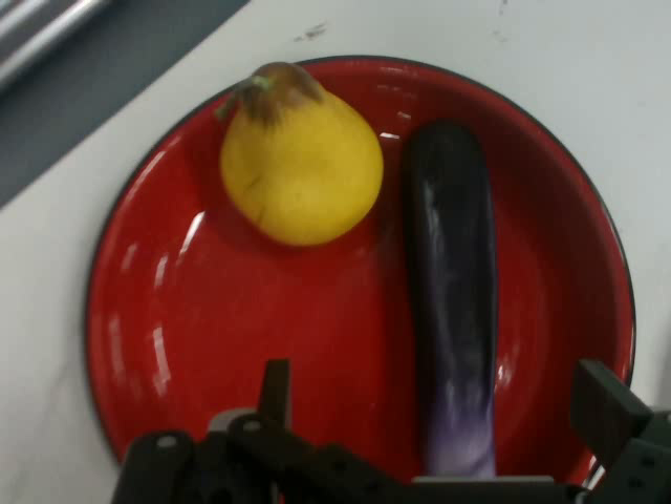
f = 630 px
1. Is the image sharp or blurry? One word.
Blurry
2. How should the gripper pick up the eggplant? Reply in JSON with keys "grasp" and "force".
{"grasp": "across its narrow width, near the middle", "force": "gentle"}
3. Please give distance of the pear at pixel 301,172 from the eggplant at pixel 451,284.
The estimated distance from the eggplant at pixel 451,284 to the pear at pixel 301,172 is 3.1 inches.
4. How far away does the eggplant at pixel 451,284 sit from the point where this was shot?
In this image, the depth of the eggplant at pixel 451,284 is roughly 10.5 inches.
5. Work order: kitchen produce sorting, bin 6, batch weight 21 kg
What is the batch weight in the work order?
The batch weight is 21 kg.
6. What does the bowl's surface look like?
It is smooth and glossy red with white streaks of reflected light.
